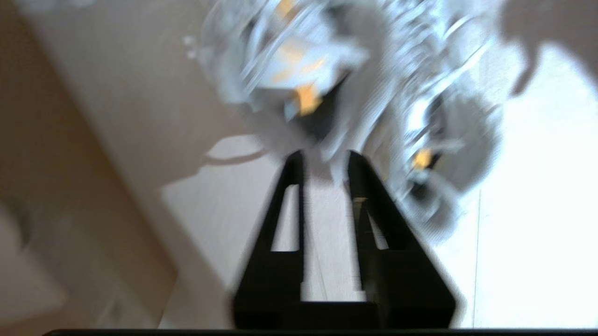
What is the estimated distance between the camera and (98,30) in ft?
0.839

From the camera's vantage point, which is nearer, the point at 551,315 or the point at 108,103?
the point at 108,103

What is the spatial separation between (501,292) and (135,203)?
19.40 inches

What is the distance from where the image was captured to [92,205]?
0.870 feet

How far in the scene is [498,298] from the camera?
427 millimetres

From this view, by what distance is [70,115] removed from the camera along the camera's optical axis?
266 millimetres

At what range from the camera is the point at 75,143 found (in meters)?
0.265

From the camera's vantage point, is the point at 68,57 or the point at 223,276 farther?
the point at 223,276

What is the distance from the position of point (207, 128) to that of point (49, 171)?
0.427ft

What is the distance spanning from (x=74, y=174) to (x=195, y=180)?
0.345 feet

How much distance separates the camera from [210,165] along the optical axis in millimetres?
315

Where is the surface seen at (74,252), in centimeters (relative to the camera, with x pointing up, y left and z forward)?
(-6.6, 18.0, 23.7)

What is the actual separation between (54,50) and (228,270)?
0.941ft

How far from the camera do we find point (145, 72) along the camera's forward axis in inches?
10.66

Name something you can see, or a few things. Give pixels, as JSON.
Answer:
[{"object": "blurred shoes", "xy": [327, 69]}]

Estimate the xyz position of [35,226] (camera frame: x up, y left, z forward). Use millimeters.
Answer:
(-41, 192, 215)

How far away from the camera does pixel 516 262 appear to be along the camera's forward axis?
0.400 meters
